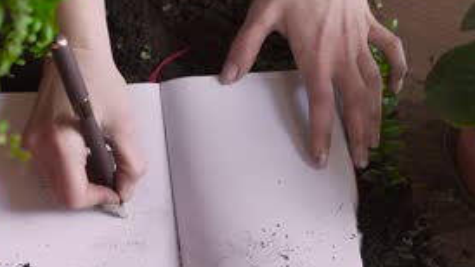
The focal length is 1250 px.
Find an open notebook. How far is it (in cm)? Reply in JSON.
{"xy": [189, 229], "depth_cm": 93.4}
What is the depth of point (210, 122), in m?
0.951
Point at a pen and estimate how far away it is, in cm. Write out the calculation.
Location: (85, 115)
Endpoints: (58, 37), (110, 188)
Size in the image = sqrt((110 - 58)**2 + (188 - 37)**2) = 160 px
Physical size ~ 11.1 cm
Distance from the camera = focal length * physical size / size in the image = 1250 * 11.1 / 160 = 86.7 cm
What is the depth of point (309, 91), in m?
0.967
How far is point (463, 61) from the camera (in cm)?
92.9
